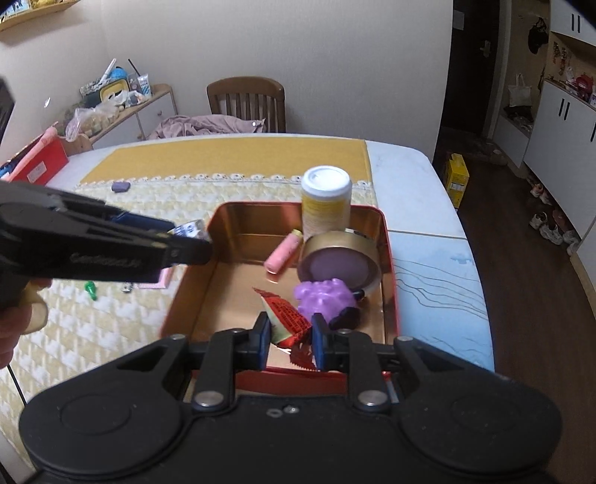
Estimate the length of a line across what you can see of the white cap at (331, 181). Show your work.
True size ≈ 4.3 cm
Endpoints: (301, 181), (351, 181)
Apparent size = 351 − 301 = 50 px
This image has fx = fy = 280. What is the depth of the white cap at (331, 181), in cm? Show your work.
Distance = focal length × true size / apparent size = 280 × 4.3 / 50 = 24.1 cm
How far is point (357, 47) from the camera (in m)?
0.888
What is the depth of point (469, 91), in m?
1.997
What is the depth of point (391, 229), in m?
0.355
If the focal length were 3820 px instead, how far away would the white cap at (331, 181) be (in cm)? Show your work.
Distance = focal length × true size / apparent size = 3820 × 4.3 / 50 = 328.5 cm
